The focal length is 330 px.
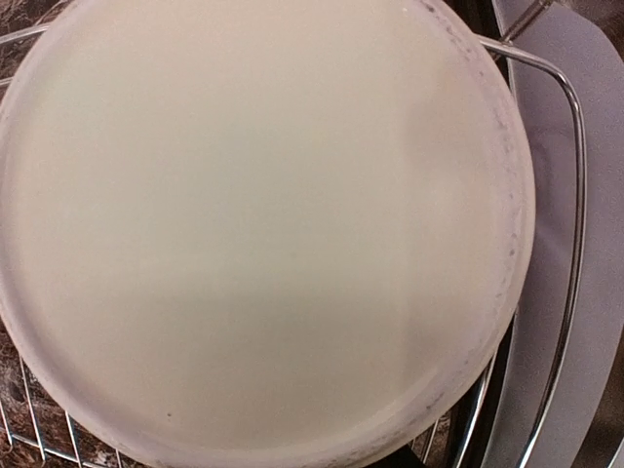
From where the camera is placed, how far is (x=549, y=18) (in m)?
0.14

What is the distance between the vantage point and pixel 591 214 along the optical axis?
0.449 feet

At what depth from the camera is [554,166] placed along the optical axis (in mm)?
154

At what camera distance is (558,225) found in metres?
0.16

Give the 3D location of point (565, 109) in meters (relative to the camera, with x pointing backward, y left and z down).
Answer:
(-0.145, -0.154, -0.074)

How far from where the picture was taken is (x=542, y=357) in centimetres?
16.7

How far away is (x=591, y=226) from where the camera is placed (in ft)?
0.45

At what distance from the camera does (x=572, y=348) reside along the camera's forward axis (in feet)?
0.48

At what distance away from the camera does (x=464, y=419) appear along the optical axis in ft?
0.57

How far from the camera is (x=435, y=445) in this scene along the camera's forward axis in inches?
6.60
